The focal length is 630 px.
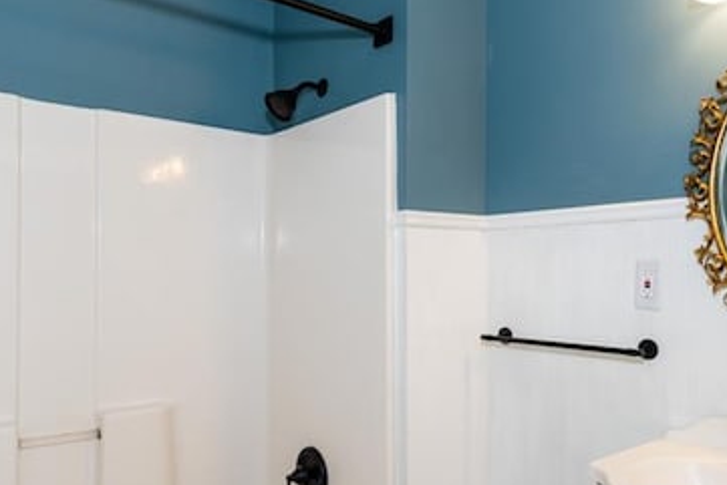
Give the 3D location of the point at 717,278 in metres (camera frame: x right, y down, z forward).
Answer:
(0.77, 0.08, 1.35)

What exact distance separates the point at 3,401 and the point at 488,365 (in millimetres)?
1343

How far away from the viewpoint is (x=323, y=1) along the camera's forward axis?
207cm

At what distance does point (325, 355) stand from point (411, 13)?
1.00 meters

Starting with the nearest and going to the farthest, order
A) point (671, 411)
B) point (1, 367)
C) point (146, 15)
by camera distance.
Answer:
point (671, 411), point (1, 367), point (146, 15)

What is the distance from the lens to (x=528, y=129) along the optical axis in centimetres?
180

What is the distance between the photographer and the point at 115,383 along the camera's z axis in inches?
73.9

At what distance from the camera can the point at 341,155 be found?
1.88 meters

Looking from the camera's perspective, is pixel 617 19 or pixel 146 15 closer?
pixel 617 19

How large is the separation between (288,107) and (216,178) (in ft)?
1.09

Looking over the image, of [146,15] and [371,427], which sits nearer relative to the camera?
[371,427]

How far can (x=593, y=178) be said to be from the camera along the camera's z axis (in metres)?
1.63

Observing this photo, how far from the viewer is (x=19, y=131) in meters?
1.77

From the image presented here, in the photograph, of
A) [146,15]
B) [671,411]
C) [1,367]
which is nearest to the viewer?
[671,411]

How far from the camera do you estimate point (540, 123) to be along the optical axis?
69.7 inches

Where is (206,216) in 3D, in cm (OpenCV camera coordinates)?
(-51, -8, 210)

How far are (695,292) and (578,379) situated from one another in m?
0.37

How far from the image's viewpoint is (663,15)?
4.98 ft

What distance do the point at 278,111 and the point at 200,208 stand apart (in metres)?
0.40

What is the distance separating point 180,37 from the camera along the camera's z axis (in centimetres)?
214

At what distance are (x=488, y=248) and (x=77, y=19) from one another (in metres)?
1.39

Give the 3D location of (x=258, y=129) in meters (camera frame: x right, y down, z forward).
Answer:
(-0.37, -0.39, 2.28)
